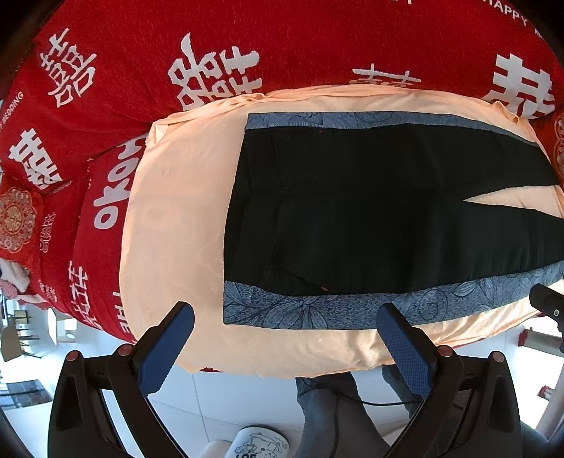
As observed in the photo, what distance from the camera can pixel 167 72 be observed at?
0.288m

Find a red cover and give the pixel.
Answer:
[140,52]

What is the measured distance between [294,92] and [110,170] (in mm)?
492

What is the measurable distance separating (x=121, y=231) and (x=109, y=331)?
238 mm

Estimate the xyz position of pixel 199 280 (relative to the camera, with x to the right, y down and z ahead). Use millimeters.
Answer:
(-125, 78, 312)

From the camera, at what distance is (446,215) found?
0.247 metres

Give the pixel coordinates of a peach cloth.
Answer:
(176, 211)

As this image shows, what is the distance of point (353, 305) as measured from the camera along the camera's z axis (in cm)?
25.2

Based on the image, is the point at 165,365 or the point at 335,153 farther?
the point at 335,153

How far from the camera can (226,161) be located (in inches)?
13.98

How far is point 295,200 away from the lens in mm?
300

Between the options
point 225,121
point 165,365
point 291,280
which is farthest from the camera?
point 225,121

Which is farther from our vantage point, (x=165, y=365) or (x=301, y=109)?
(x=301, y=109)

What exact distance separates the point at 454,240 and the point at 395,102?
0.278 meters

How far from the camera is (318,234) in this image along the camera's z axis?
0.283 m

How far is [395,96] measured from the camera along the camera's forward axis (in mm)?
334

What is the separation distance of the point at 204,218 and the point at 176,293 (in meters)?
0.131

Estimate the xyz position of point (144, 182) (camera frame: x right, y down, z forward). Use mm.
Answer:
(-282, -99, 385)

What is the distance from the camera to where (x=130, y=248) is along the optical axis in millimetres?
354
